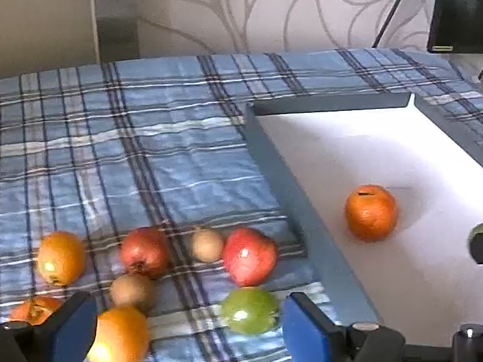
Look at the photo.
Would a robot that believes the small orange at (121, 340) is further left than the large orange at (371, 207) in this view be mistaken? no
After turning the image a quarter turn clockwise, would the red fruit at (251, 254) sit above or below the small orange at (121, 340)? below
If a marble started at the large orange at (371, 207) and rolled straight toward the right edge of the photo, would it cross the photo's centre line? no
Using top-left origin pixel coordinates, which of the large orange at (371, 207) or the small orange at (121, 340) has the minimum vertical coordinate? the large orange
